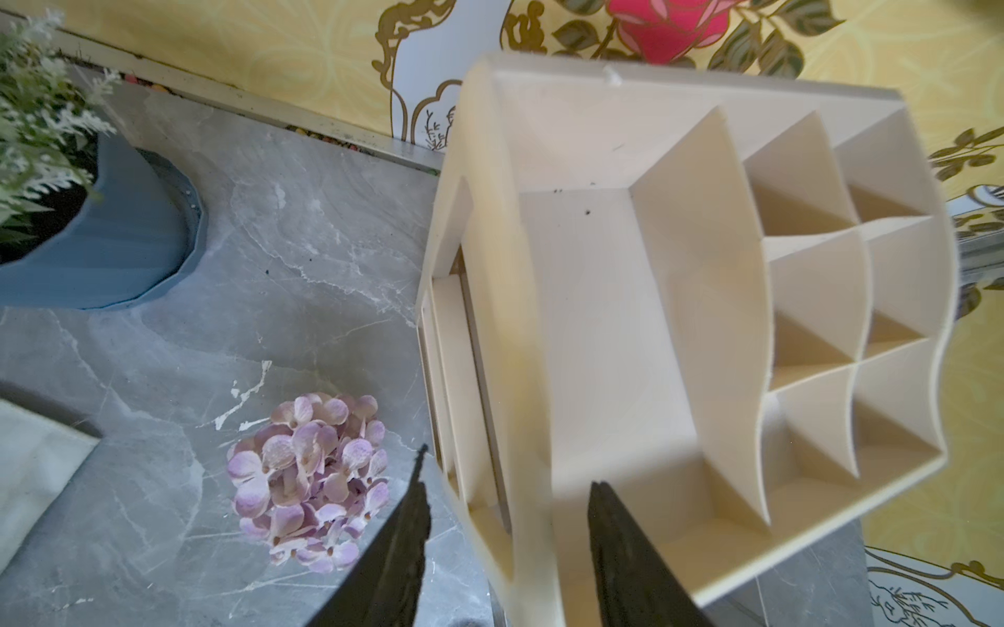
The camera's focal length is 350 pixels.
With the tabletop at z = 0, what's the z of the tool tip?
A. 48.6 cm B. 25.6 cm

B.

